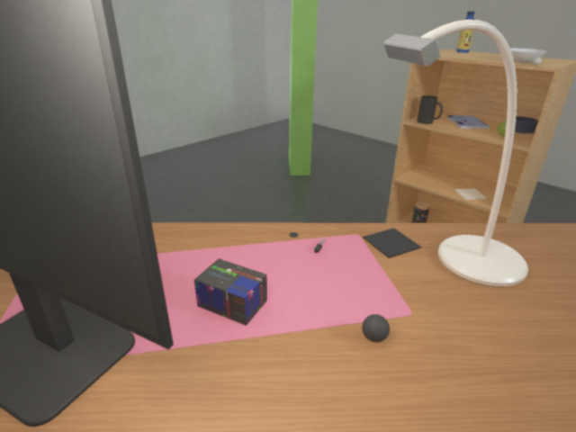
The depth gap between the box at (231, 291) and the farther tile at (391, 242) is 9 inches.
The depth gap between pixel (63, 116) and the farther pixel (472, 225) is 24 inches.
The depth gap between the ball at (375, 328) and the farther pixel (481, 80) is 47 inches.
